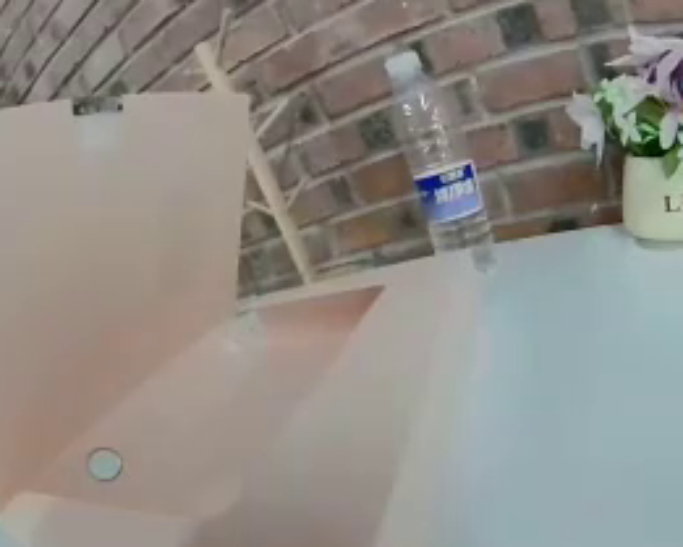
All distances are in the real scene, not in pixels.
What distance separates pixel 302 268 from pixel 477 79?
0.997 feet

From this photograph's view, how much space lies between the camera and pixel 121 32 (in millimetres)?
548

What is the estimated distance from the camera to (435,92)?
15.03 inches

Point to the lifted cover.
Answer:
(61, 281)

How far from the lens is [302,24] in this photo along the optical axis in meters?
0.474

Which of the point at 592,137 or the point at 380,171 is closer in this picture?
the point at 592,137

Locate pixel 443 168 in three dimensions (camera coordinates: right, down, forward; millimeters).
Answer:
(97, -101, 382)

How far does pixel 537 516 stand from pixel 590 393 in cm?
9.3

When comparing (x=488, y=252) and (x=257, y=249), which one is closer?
(x=488, y=252)

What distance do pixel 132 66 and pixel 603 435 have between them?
28.91 inches

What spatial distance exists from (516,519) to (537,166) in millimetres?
408

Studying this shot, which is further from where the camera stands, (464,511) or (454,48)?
(454,48)

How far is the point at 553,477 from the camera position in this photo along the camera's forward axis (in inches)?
6.68

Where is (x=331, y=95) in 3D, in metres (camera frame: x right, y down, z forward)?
(-0.011, -0.226, 0.502)

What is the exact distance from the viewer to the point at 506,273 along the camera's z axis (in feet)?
1.321

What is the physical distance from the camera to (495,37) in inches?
16.29

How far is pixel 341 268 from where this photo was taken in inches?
23.58

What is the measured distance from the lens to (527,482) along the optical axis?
173mm
